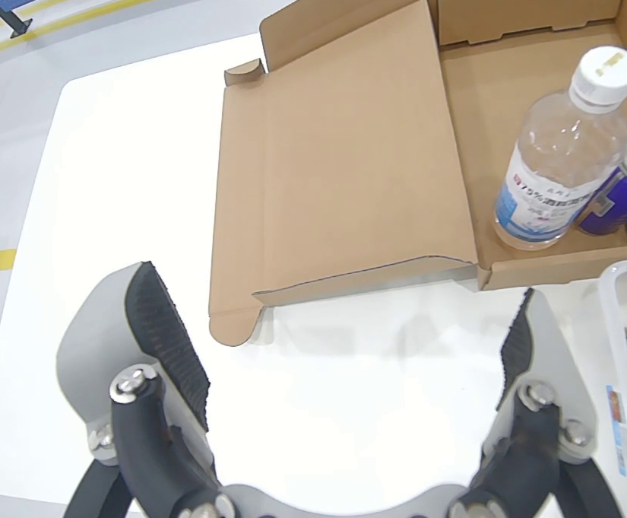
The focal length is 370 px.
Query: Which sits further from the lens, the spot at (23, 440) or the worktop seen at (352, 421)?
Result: the spot at (23, 440)
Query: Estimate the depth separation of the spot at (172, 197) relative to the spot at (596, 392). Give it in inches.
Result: approx. 7.9 inches
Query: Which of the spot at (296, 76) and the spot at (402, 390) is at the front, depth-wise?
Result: the spot at (402, 390)
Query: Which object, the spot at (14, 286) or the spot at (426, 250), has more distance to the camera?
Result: the spot at (14, 286)
